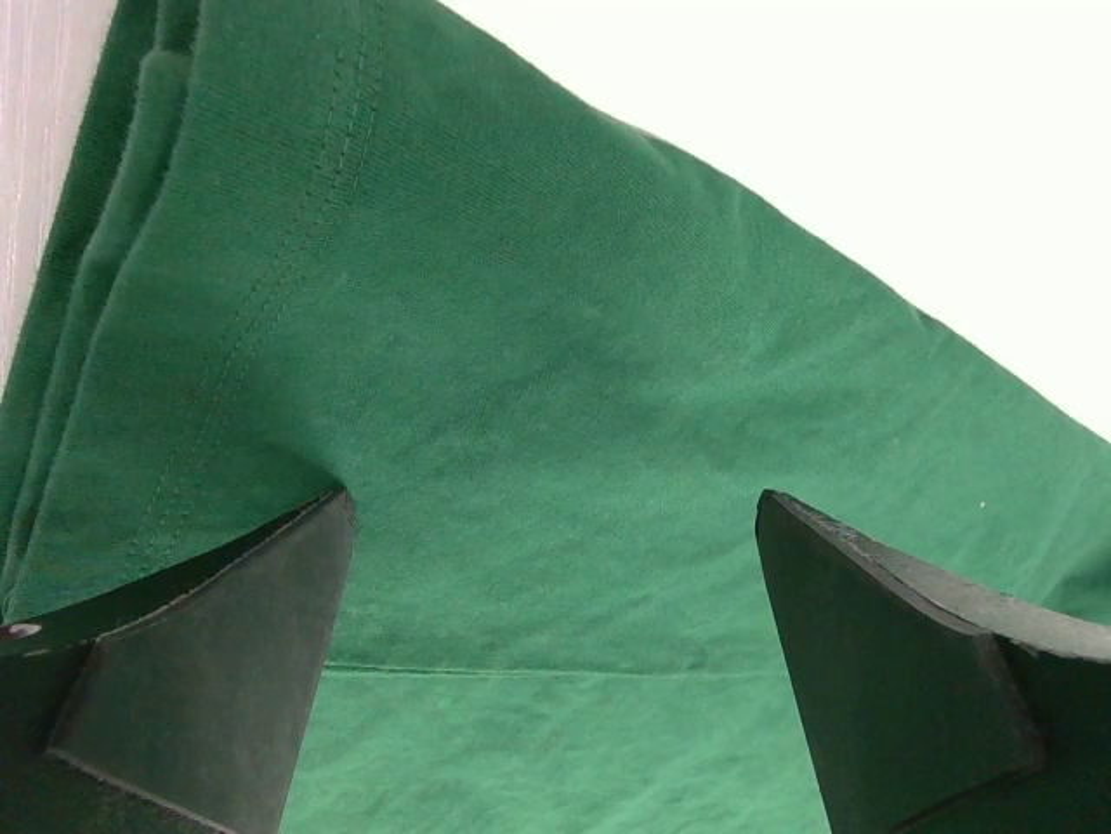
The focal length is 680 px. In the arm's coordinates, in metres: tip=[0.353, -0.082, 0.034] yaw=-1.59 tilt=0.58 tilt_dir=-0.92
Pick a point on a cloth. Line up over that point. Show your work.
Cloth: pixel (556, 435)
Spot straight below the gripper: (516, 463)
Gap right in the image ~ 0.010 m
Gap up in the image ~ 0.005 m
Image right, in the arm's axes = (cos(yaw), sin(yaw)) = (cos(-1.59), sin(-1.59)) = (-0.019, -1.000)
Image up, in the arm's axes = (-sin(yaw), cos(yaw)) = (1.000, -0.019)
Move = gap right * image right + gap up * image up = 0.010 * (-0.019, -1.000) + 0.005 * (1.000, -0.019) = (0.005, -0.010) m
Goal = tip + move = (0.353, -0.082) + (0.005, -0.010) = (0.358, -0.092) m
Length of the move = sqrt(0.005**2 + (-0.010)**2) = 0.011 m
Lined up before the move (within 0.02 m)? 0.011 < 0.02, so yes
